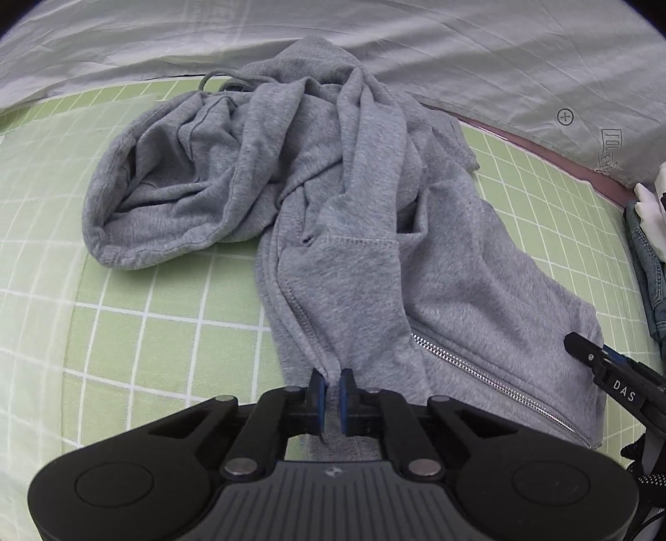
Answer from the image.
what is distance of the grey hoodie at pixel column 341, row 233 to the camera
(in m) about 0.147 m
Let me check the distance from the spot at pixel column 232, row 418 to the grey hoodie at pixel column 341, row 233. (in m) about 0.098 m
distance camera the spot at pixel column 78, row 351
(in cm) about 15.3 cm
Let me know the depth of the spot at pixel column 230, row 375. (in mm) about 172 mm
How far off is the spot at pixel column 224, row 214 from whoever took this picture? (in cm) about 17.3 cm
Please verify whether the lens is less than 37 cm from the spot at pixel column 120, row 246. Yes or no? yes
